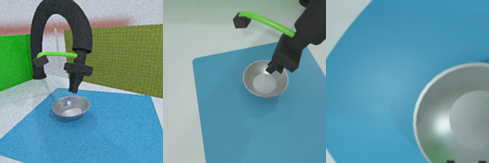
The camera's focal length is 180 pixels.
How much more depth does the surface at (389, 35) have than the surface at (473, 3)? The surface at (389, 35) is farther from the camera than the surface at (473, 3) by 5.1 cm.
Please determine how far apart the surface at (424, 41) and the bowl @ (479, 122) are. The surface at (424, 41) and the bowl @ (479, 122) sit about 11.3 cm from each other.
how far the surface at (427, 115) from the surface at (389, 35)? The Euclidean distance from the surface at (427, 115) to the surface at (389, 35) measures 11.2 cm.
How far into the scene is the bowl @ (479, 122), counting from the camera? Relative to the camera, the bowl @ (479, 122) sits at a depth of 18.5 cm.
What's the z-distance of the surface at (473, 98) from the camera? From where the picture was taken, the surface at (473, 98) is about 18.5 cm away.
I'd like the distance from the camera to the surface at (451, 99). The camera depth at the surface at (451, 99) is 19.3 cm.
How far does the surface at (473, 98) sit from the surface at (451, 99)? Between the surface at (451, 99) and the surface at (473, 98), the distance is 2.4 cm.
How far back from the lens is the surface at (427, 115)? The surface at (427, 115) has a depth from the camera of 19.3 cm.
